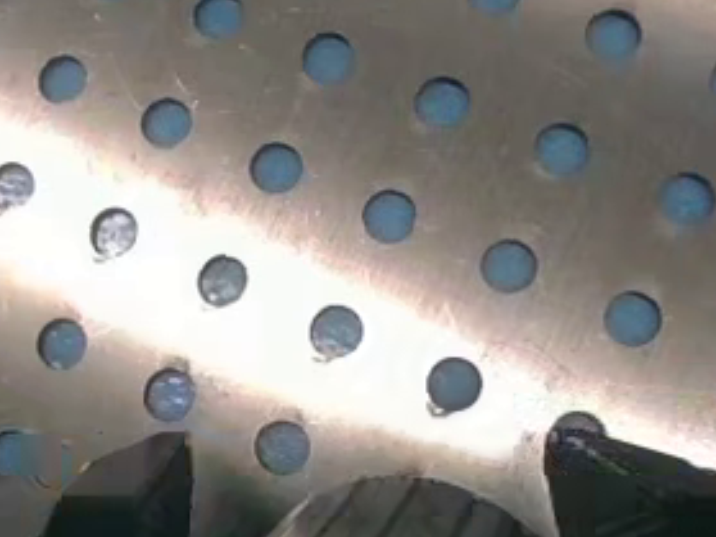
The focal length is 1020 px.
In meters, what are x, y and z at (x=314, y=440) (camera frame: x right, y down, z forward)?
(-0.005, 0.020, 0.120)

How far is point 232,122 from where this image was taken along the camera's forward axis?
0.128 meters

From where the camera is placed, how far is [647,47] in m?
0.127

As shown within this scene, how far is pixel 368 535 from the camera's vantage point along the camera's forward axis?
0.271 ft

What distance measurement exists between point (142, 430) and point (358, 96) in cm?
4.8

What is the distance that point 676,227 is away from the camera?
4.82 inches

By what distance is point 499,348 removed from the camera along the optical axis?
12.1 cm

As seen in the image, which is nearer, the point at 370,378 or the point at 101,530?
the point at 101,530

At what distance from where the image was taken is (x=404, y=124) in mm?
126

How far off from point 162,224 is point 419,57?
0.123ft

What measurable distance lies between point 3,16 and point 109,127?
0.021 metres

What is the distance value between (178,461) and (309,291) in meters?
0.037

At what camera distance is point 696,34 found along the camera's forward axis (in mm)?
127

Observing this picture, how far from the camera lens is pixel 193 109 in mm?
128

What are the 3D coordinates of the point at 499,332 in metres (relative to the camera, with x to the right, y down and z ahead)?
(0.016, 0.008, 0.121)

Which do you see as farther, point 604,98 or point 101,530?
point 604,98

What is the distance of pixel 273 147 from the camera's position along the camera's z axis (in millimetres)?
127

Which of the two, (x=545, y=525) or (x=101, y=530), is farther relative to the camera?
(x=545, y=525)

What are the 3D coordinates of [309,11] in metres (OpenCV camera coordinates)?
(-0.006, -0.032, 0.130)
